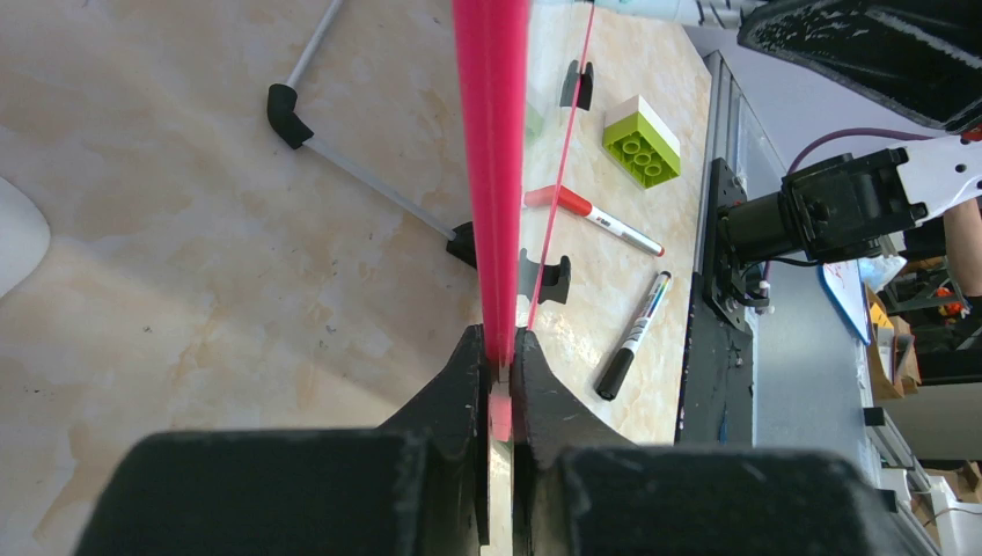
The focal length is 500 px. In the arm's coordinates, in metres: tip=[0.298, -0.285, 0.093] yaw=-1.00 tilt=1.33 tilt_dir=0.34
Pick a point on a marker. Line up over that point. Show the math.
Marker: at (608, 387)
Spot straight below the gripper: (367, 378)
Offset right in the image ≈ 0.164 m
Offset up in the image ≈ 0.013 m
Image right, in the arm's axes = (cos(yaw), sin(yaw)) = (cos(-1.00), sin(-1.00)) = (0.540, -0.841)
Image up, in the arm's axes = (-sin(yaw), cos(yaw)) = (0.841, 0.540)
Move = offset right × image right + offset up × image up = 0.164 × (0.540, -0.841) + 0.013 × (0.841, 0.540) = (0.099, -0.131) m
New position = tip + move = (0.298, -0.285) + (0.099, -0.131) = (0.397, -0.416) m
Distance to move = √(0.099² + (-0.131)²) = 0.164 m
Already lined up (within 0.02 m)? 0.164 ≥ 0.02, so no
